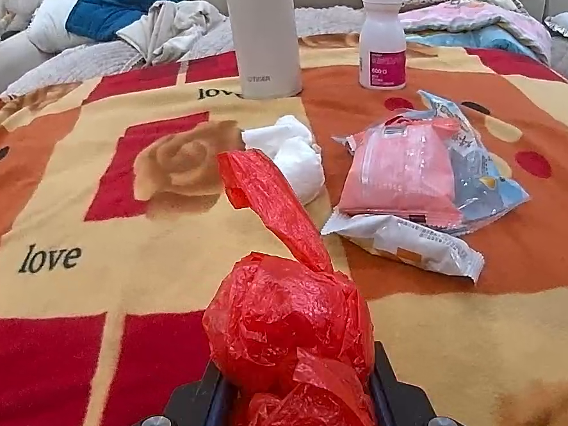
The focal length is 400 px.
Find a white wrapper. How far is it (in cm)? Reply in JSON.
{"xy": [405, 242], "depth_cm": 20.1}
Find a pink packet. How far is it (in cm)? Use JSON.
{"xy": [396, 171], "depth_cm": 21.0}
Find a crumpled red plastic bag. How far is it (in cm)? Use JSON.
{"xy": [298, 352], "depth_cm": 9.0}
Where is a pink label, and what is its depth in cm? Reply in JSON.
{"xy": [388, 69], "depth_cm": 35.8}
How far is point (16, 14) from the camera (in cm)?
128.0
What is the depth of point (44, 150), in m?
0.348
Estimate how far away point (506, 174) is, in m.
0.255
